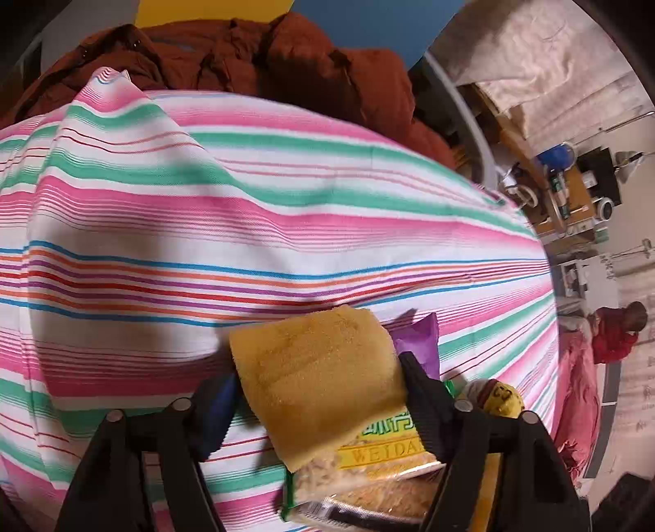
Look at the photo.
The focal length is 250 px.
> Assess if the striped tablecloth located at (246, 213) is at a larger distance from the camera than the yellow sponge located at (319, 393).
yep
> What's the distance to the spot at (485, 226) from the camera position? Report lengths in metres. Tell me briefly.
I'd say 0.25 m.
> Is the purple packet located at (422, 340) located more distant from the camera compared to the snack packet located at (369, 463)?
yep
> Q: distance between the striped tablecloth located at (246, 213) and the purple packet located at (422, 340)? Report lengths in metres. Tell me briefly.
I'd say 0.12 m.
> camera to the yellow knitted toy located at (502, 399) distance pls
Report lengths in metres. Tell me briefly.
Roughly 0.14 m.
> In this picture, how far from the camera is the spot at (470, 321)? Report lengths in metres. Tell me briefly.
0.20 m or so.
